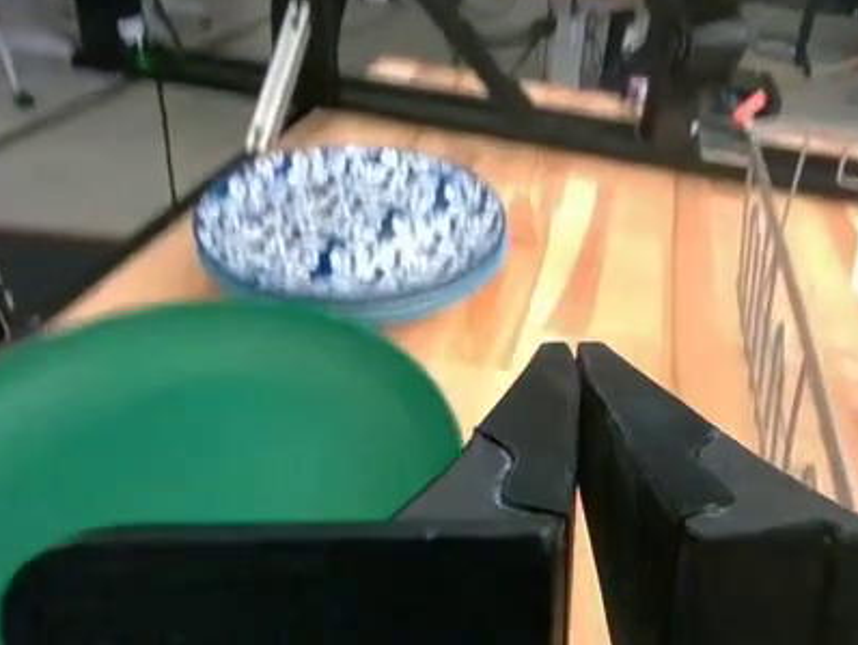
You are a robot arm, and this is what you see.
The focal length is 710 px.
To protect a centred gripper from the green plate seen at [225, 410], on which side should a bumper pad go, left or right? left
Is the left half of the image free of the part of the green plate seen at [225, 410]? no
